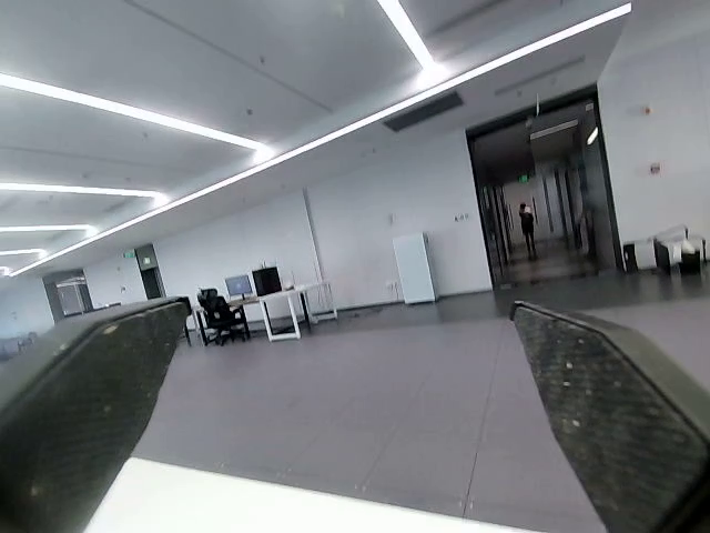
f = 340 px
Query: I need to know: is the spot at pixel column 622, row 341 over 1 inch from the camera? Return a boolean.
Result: true
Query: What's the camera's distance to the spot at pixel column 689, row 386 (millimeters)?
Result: The depth is 60 millimeters.
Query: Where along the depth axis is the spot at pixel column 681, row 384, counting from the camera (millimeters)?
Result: 60 millimeters.
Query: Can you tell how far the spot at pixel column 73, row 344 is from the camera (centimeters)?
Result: The depth is 6.7 centimeters.
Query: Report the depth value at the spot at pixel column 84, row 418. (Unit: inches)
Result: The depth is 2.7 inches.
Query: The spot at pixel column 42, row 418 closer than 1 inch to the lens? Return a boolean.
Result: false
